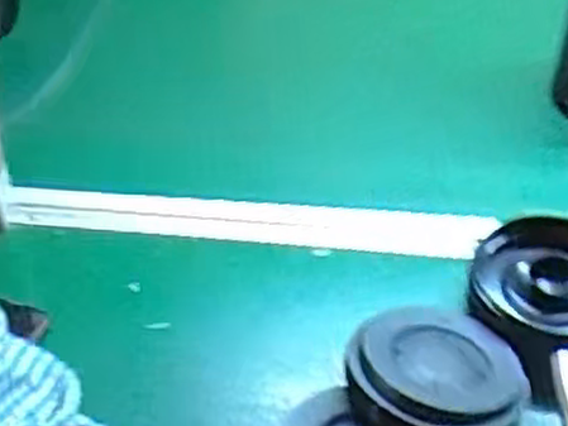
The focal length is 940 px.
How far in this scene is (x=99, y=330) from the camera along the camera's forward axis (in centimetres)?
69.2

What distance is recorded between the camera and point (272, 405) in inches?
25.35

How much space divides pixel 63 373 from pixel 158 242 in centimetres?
37.1

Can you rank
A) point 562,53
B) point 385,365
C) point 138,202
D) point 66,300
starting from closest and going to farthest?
point 385,365 → point 66,300 → point 138,202 → point 562,53

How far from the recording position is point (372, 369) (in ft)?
2.038

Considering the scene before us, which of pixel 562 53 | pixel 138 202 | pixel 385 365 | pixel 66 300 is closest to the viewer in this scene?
pixel 385 365

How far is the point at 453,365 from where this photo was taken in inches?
25.10

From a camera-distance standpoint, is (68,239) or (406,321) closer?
(406,321)

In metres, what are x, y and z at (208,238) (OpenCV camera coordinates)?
(-0.063, 0.021, 0.782)

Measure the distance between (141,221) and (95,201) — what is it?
45mm

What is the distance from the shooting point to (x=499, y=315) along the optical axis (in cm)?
67.1

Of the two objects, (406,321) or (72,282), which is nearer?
(406,321)

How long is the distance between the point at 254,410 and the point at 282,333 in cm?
7.5

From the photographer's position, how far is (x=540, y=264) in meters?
0.701

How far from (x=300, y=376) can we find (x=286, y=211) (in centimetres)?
17.0

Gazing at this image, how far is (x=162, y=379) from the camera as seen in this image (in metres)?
0.664

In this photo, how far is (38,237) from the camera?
76.4 centimetres

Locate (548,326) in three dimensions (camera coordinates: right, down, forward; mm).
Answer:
(191, 82, 671)

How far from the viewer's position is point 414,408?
0.598 metres

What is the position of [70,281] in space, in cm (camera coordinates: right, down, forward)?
(-16.7, 5.3, 73.1)

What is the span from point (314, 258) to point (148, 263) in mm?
132

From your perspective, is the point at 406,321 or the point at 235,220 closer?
the point at 406,321

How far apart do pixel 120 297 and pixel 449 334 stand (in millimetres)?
251
